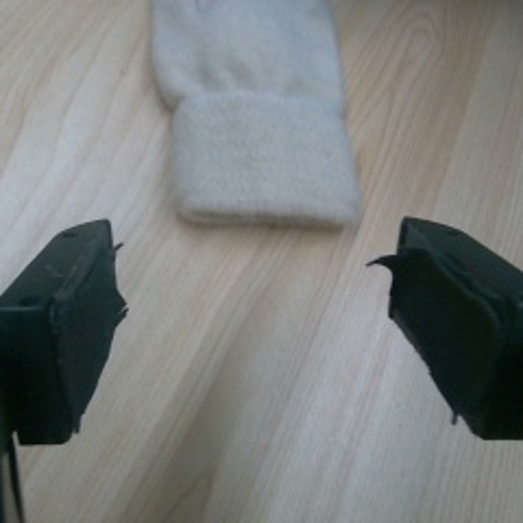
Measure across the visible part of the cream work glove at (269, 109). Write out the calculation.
Physical size ≈ 7.5 cm
Edge pixels: (174, 123), (342, 99)
Size in the image = √((342 - 174)² + (123 - 99)²) = 170 px
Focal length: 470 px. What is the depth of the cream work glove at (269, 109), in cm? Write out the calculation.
Depth = focal length · physical size / size in the image = 470 · 7.5 / 170 = 20.7 cm
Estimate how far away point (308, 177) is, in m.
0.183
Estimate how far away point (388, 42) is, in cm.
25.0
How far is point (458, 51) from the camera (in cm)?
25.4
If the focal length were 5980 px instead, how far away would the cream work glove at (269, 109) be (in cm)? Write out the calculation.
Depth = focal length · physical size / size in the image = 5980 · 7.5 / 170 = 263.8 cm
